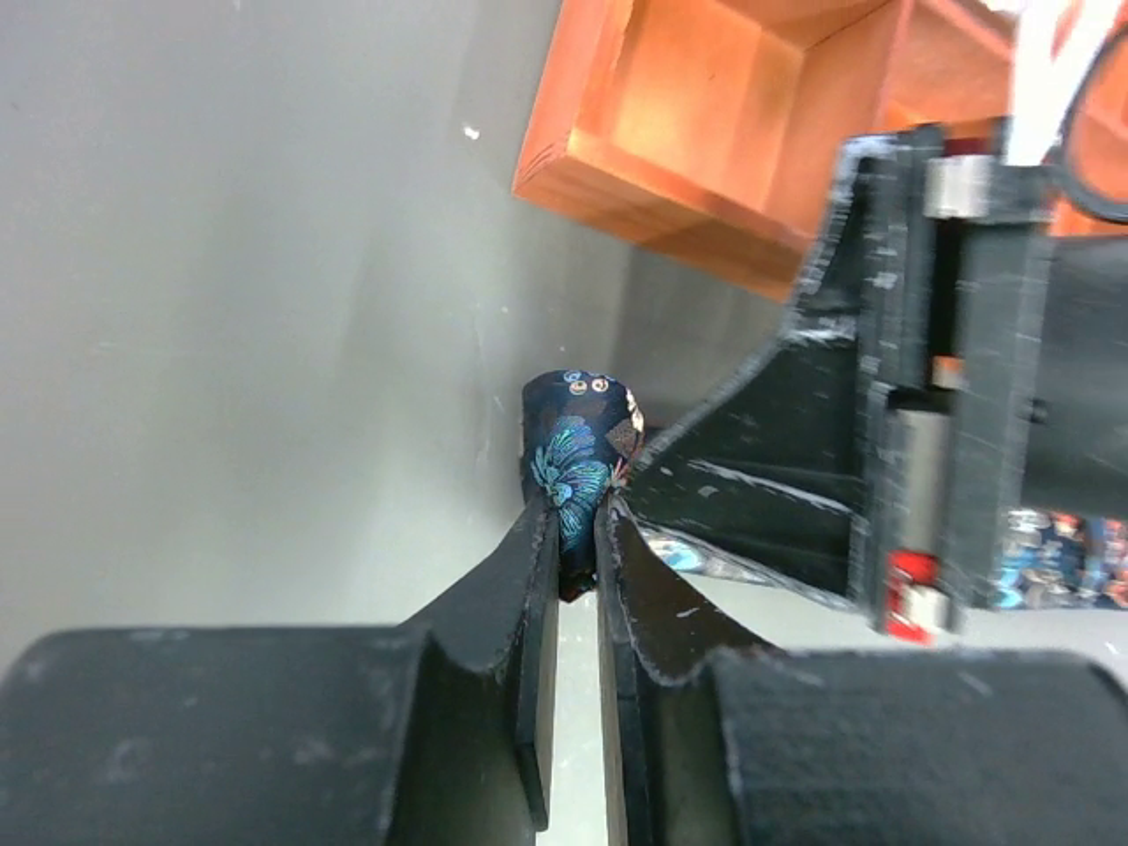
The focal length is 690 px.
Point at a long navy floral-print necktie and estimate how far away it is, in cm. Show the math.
Pixel: (582, 418)
Opposite edges: (577, 596), (583, 373)
Size in the image = sqrt((583 - 577)**2 + (596 - 373)**2) = 223 px
Physical size ~ 4.8 cm
Distance from the camera = focal length * physical size / size in the image = 690 * 4.8 / 223 = 14.9 cm
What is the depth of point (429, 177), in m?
0.20
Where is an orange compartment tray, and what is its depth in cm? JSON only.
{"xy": [691, 122], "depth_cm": 22.9}
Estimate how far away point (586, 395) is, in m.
0.15
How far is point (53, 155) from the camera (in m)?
0.17
